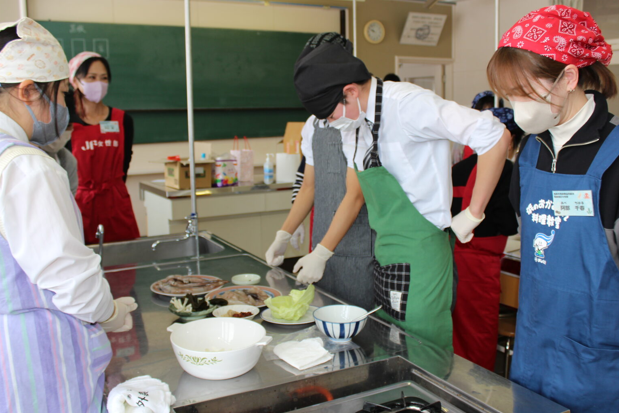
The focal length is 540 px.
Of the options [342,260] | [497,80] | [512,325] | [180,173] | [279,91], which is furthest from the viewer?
[279,91]

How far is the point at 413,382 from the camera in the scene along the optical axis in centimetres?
123

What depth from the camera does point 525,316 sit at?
1417 millimetres

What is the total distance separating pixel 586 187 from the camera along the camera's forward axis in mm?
1207

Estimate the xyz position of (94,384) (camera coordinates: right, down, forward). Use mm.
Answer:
(-449, 371, 1144)

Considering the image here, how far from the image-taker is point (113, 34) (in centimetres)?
560

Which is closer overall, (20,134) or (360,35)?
(20,134)

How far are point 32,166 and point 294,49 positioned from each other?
5.88 m

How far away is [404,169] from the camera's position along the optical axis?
175 centimetres

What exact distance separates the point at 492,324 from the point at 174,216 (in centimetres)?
246

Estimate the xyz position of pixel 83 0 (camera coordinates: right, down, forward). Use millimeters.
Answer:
(-2263, -2067, 5458)

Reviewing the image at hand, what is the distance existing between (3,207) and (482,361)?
2.15 m

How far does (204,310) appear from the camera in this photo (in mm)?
1586

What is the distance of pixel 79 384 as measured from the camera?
1111mm

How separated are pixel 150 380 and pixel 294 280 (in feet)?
2.89

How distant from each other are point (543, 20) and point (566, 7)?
0.10 meters

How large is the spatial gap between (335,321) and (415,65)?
707cm

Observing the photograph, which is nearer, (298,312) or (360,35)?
(298,312)

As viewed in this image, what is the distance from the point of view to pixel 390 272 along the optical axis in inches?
69.5

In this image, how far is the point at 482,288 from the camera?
242 centimetres

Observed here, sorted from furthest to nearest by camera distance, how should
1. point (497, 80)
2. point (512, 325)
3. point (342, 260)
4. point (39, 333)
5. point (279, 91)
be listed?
point (279, 91)
point (512, 325)
point (342, 260)
point (497, 80)
point (39, 333)

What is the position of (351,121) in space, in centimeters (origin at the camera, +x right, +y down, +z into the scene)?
(14, -28, 179)

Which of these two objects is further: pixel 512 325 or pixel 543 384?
pixel 512 325
